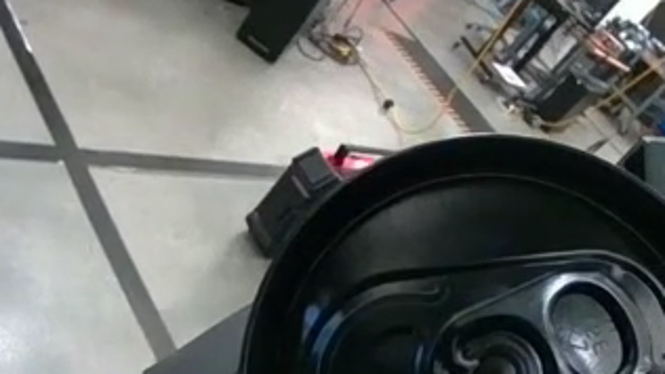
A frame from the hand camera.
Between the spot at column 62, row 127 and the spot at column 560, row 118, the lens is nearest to the spot at column 62, row 127.
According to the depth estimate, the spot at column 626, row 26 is 514 cm from the camera.
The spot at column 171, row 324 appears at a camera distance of 192 cm.
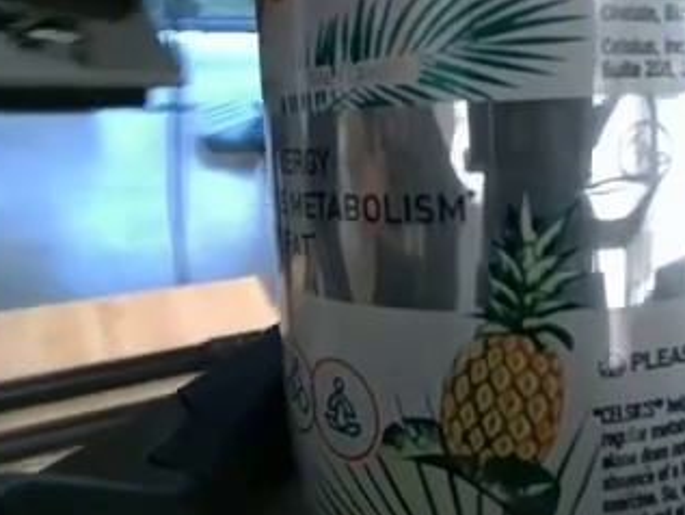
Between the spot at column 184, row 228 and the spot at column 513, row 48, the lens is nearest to the spot at column 513, row 48.
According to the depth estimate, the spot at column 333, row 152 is 7 cm from the camera.
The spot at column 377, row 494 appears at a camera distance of 7 cm.
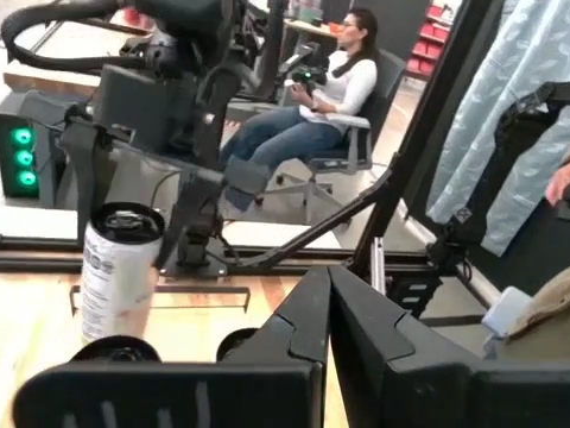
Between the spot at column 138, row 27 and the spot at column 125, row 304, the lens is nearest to the spot at column 125, row 304.
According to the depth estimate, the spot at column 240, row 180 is 29 cm from the camera.
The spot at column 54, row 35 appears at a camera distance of 182 cm.
